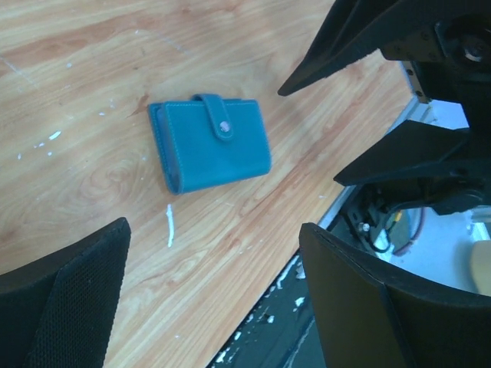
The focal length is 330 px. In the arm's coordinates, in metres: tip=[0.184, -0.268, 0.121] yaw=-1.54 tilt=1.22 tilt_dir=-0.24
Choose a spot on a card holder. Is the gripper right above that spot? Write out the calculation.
Card holder: at (208, 146)
Spot straight below the gripper: (123, 243)
Error right in the image: about 0.056 m
Error up in the image: about 0.081 m
Image right, in the arm's axes = (cos(yaw), sin(yaw)) = (cos(-1.54), sin(-1.54)) = (0.031, -1.000)
Image up, in the arm's axes = (-sin(yaw), cos(yaw)) = (1.000, 0.031)
Move = error right * image right + error up * image up = 0.056 * (0.031, -1.000) + 0.081 * (1.000, 0.031) = (0.083, -0.053) m
New position = tip + move = (0.184, -0.268) + (0.083, -0.053) = (0.267, -0.321) m
Length of the move = sqrt(0.083^2 + (-0.053)^2) = 0.098 m
Lined up (within 0.02 m)? 0.098 >= 0.02, so no
